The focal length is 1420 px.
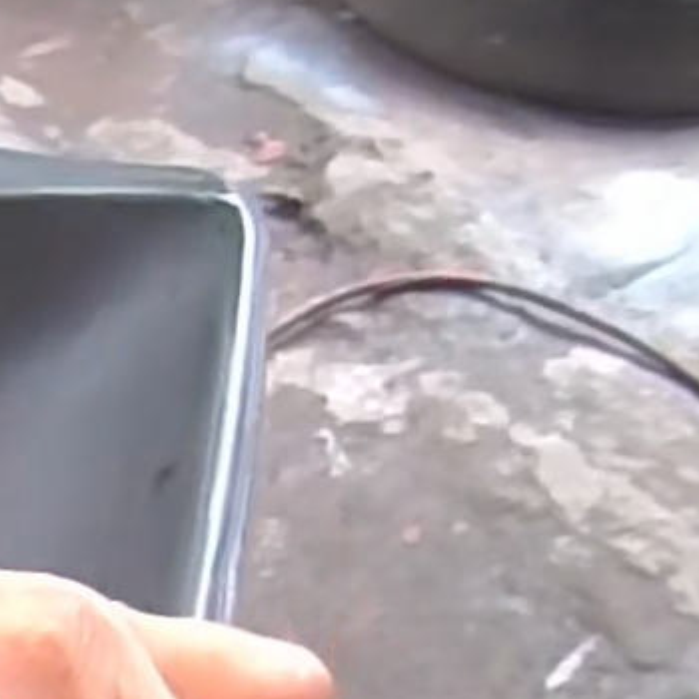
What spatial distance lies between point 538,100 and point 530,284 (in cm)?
32.3

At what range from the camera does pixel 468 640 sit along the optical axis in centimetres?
93.0

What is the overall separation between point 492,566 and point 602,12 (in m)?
0.613

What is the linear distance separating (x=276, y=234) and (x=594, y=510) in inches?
14.77

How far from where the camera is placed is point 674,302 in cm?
121.1

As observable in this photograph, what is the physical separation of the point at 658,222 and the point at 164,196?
3.247 ft

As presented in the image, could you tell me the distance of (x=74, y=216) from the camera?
1.266ft

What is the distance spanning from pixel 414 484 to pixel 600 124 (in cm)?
57.6

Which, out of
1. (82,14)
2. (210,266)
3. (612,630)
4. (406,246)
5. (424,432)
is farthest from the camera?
(82,14)

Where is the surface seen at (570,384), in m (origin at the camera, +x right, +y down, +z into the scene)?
(0.172, 0.027, 1.114)

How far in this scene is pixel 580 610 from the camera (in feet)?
3.128

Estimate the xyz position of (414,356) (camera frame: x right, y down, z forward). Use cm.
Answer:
(5.1, 0.5, 111.4)

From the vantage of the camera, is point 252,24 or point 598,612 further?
point 252,24

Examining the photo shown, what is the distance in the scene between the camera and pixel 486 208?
1252 mm

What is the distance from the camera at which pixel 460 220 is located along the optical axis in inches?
48.16

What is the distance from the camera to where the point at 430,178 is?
125.4cm

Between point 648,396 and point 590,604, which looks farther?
point 648,396

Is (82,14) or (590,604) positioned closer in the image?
(590,604)

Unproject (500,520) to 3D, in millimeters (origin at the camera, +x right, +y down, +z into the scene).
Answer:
(104, 118, 993)

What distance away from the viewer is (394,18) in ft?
4.953

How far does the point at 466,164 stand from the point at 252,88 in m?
0.257

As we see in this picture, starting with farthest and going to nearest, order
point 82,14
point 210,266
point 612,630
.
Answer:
point 82,14 > point 612,630 > point 210,266

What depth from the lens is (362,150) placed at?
4.250 feet
